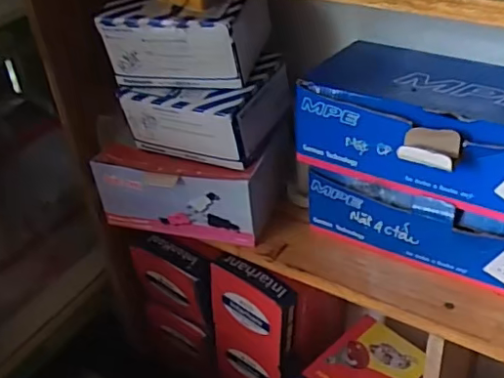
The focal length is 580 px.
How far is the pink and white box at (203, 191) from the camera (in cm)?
66.3
